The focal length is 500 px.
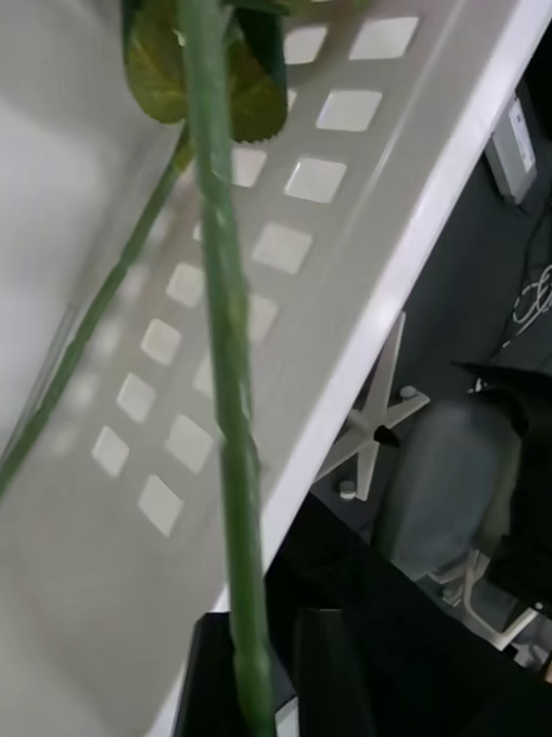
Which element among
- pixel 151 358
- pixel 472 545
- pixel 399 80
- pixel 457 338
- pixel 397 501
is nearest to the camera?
pixel 399 80

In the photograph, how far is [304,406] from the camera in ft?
0.489

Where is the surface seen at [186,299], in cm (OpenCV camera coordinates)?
(-3.5, -2.7, 19.3)

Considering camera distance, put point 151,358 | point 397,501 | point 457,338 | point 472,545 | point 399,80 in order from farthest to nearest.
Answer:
point 457,338 > point 472,545 > point 397,501 > point 151,358 > point 399,80

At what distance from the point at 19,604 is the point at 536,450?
3.955ft

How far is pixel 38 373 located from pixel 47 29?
0.381 ft

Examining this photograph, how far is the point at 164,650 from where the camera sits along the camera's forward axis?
157 mm

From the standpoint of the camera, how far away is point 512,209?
5.779ft

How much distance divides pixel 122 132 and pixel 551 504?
1.314 m

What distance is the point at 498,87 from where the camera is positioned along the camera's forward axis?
0.466 feet

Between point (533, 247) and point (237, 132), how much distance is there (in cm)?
209.3

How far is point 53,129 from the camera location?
6.50 inches

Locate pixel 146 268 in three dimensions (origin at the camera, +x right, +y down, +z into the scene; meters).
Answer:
(-0.052, -0.040, 0.199)

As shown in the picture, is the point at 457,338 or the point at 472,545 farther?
the point at 457,338

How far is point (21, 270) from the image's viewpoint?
0.174 meters

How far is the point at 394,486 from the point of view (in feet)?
3.438

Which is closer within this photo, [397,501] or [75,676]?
[75,676]

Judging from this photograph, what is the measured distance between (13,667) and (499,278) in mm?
2017

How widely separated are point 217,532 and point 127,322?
9.4 centimetres

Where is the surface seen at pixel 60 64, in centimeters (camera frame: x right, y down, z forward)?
(-7.0, -9.9, 16.0)

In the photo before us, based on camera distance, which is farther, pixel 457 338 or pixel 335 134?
pixel 457 338

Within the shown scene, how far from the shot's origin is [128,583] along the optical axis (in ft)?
0.568

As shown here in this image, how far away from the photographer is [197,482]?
0.549 ft
